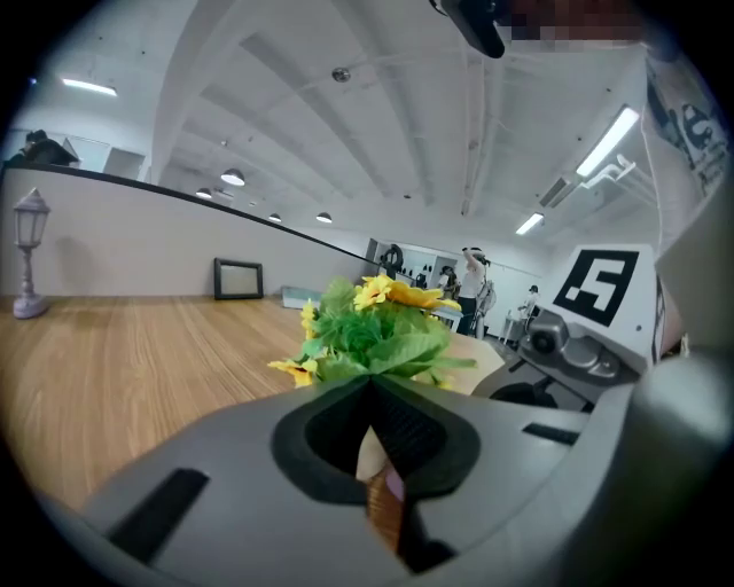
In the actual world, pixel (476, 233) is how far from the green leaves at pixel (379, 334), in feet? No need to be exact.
about 19 feet
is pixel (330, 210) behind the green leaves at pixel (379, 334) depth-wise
yes
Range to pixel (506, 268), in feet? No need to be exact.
about 13 feet
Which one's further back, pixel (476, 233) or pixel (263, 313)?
pixel (476, 233)
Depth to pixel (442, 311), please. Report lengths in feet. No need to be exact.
about 5 feet
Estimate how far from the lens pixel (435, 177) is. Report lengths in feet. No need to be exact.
about 12 feet
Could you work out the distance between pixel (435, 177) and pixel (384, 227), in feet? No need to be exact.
about 7 feet
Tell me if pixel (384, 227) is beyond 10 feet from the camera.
yes
